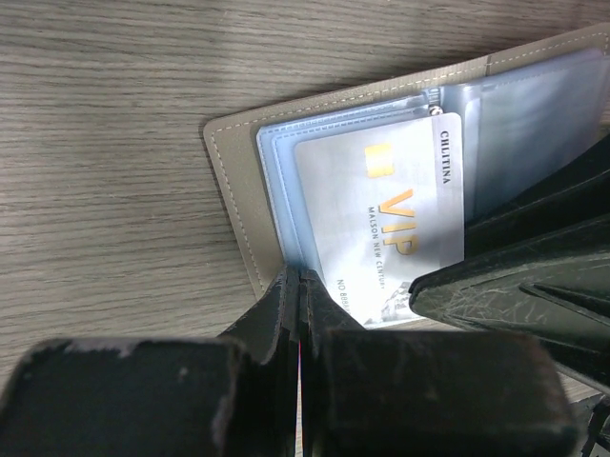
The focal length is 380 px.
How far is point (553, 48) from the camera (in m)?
0.149
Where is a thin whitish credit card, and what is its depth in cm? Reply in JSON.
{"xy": [384, 186], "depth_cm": 14.0}
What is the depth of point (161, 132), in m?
0.120
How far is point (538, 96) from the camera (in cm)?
14.6
